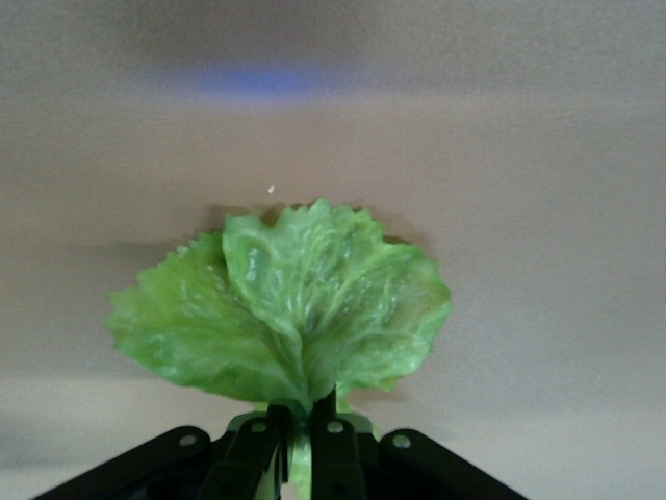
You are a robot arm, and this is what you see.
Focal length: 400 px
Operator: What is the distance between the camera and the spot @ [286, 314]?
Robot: 12.1 centimeters
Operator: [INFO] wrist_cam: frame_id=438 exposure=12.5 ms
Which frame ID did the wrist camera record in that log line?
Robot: The wrist camera recorded frame ID 438.
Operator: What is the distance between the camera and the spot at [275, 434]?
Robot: 11.5 centimeters
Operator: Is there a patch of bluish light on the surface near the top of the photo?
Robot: Yes, there is.
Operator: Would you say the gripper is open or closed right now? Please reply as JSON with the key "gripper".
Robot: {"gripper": "closed"}
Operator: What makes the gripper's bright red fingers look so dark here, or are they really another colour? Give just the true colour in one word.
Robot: Black
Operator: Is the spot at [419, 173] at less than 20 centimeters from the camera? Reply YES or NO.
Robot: YES
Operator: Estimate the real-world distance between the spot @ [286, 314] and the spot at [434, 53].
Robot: 8.0 centimeters
